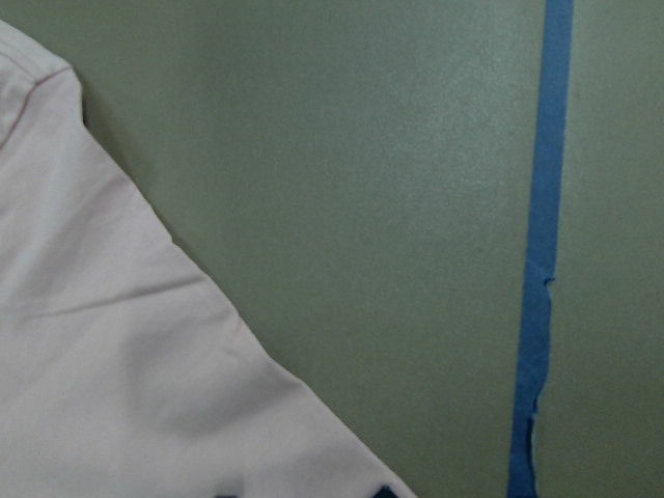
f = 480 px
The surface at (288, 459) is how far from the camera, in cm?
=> 15.8
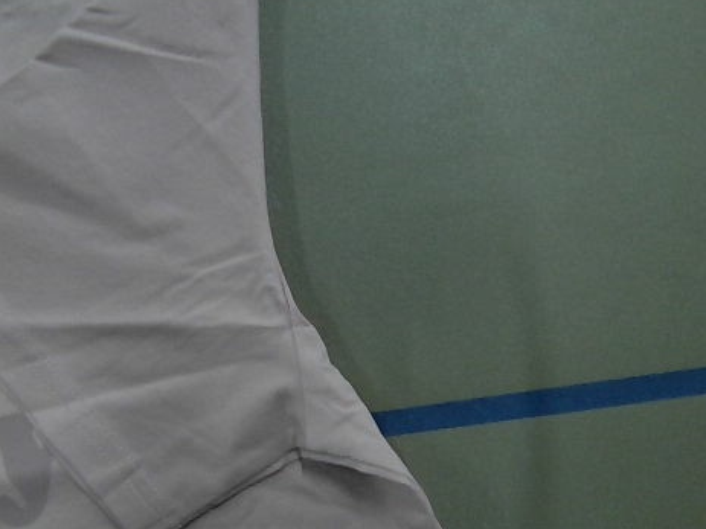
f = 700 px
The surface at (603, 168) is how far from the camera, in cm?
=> 26.8
